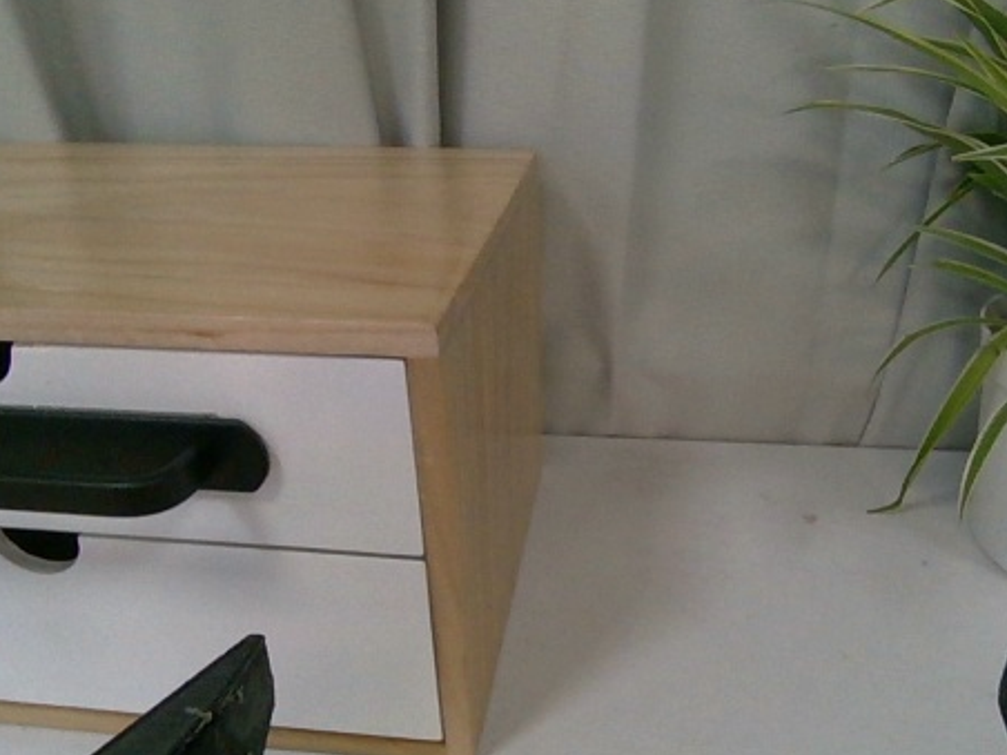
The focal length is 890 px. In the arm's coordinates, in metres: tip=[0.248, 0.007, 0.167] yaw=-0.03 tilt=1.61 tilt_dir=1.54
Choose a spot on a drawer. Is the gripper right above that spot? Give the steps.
Drawer: pixel (335, 437)
Spot straight below the gripper: below the picture
Offset right in the picture ≈ -0.081 m
Offset up in the picture ≈ 0.193 m
Picture right, in the arm's axes = (cos(yaw), sin(yaw)) = (cos(-0.03), sin(-0.03)) = (1.000, -0.030)
Picture up, in the arm's axes = (-sin(yaw), cos(yaw)) = (0.030, 1.000)
Move = offset right × picture right + offset up × picture up = -0.081 × (1.000, -0.030) + 0.193 × (0.030, 1.000) = (-0.075, 0.195) m
New position = tip + move = (0.248, 0.007) + (-0.075, 0.195) = (0.173, 0.202) m
Distance to move = √((-0.075)² + 0.195²) = 0.209 m
Lined up (within 0.02 m)? 0.209 ≥ 0.02, so no
